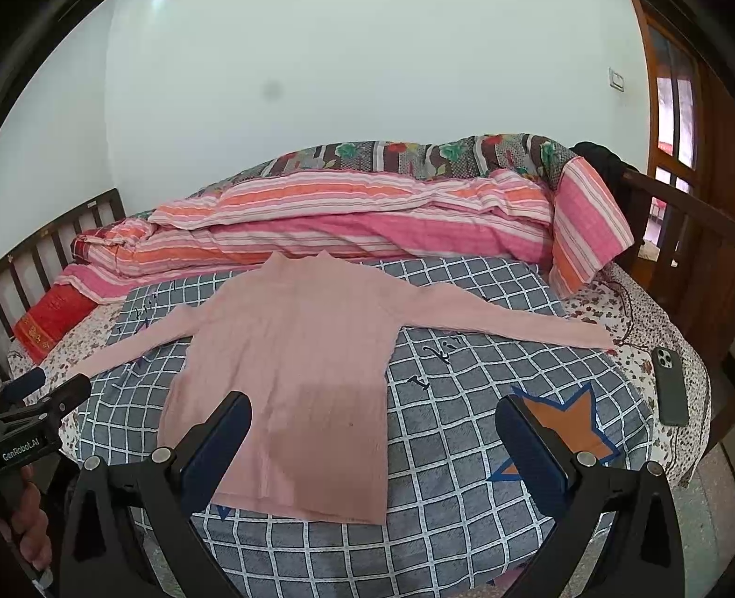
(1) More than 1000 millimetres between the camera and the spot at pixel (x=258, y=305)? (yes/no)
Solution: No.
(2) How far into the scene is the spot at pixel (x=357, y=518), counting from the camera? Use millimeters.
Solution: About 237 millimetres.
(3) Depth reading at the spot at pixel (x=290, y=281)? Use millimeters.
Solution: About 581 millimetres.
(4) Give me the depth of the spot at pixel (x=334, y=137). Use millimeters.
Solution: About 752 millimetres.
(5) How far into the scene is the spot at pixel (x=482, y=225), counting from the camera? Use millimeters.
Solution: About 587 millimetres.
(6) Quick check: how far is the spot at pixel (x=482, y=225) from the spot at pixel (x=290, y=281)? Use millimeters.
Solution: About 431 millimetres.
